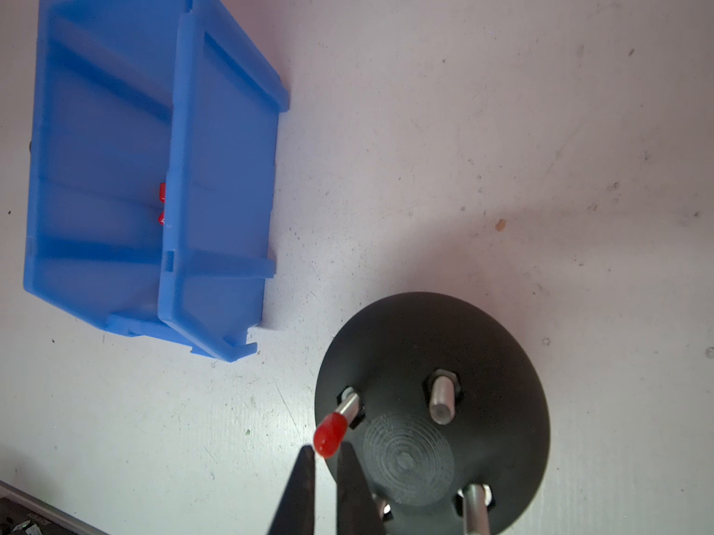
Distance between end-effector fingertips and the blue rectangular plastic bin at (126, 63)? 32.8 centimeters
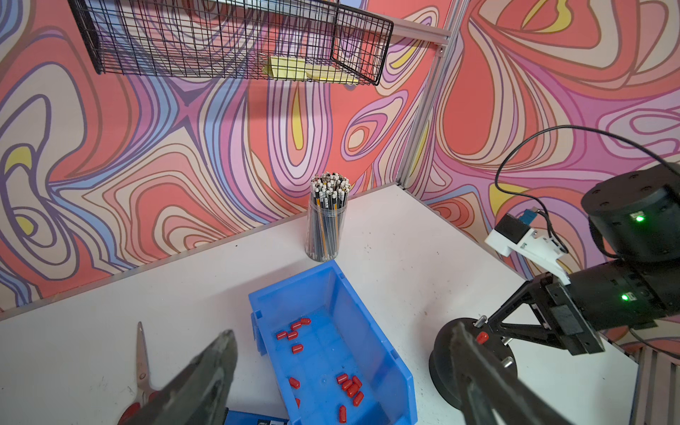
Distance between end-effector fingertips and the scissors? 43.6 centimeters
